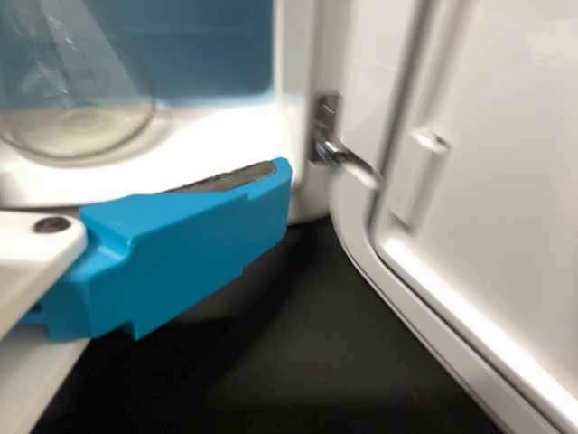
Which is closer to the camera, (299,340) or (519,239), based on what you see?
(519,239)

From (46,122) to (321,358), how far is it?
7.80 inches

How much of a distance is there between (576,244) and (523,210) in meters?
0.015

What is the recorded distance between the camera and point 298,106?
0.181 m

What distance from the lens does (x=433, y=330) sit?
150 mm

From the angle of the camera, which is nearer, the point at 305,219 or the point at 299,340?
the point at 299,340

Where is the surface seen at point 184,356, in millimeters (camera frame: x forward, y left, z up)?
(158, 40, -55)

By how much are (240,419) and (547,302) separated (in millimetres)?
106

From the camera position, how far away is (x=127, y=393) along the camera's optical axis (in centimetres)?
14.7

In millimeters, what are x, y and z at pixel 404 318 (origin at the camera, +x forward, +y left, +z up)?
(165, -50, -42)

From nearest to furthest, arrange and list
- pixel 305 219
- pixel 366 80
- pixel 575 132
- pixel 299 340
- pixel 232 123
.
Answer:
pixel 575 132, pixel 366 80, pixel 299 340, pixel 305 219, pixel 232 123

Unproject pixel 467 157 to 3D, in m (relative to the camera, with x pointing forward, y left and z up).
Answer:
(0.118, -0.054, 0.018)

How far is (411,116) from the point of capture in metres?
0.125

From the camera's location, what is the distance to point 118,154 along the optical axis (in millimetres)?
207

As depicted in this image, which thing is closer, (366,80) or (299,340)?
(366,80)

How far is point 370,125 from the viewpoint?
0.143 m

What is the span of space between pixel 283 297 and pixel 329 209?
0.052 m

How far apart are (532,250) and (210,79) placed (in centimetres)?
22.2

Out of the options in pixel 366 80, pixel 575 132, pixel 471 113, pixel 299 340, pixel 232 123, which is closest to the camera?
pixel 575 132

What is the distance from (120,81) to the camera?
0.261 m

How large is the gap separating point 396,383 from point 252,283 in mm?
73

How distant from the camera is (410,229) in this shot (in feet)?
0.485

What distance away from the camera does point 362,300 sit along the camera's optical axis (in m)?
0.178
